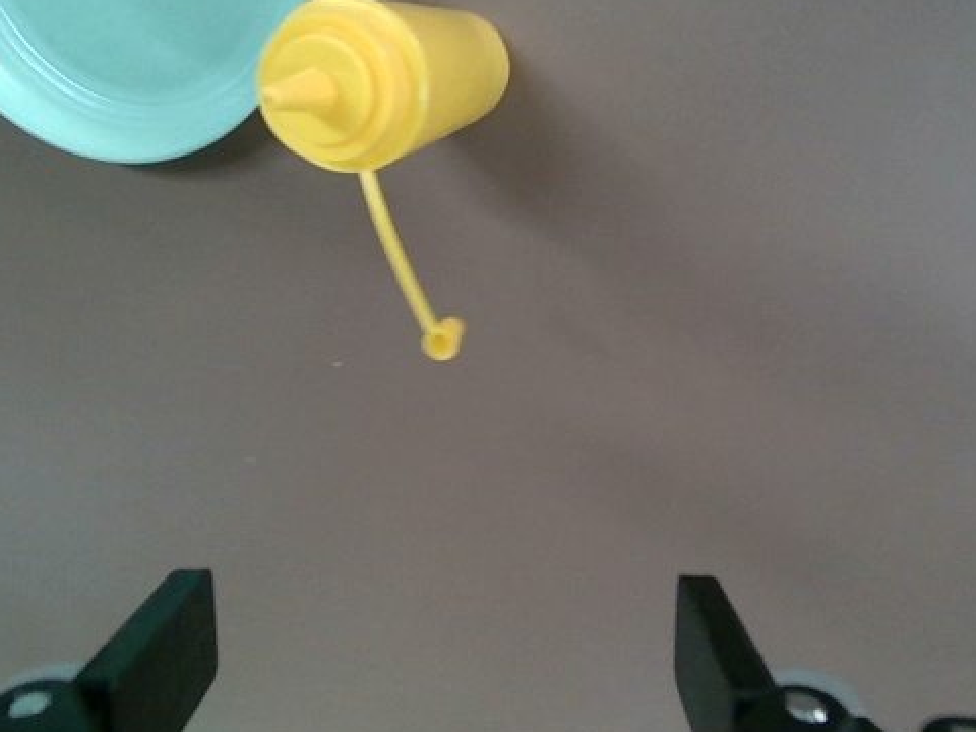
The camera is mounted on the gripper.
Toward which side of the photo does the yellow squeeze bottle have to be moved to sit in line with the gripper?
A: right B: left

A

If the gripper has to get closer to the yellow squeeze bottle, which way should it move vertically in the image, down or up?
A: down B: up

B

do the fingertips overshoot the yellow squeeze bottle when the gripper goes 2.8 centimeters forward?
A: No B: Yes

A

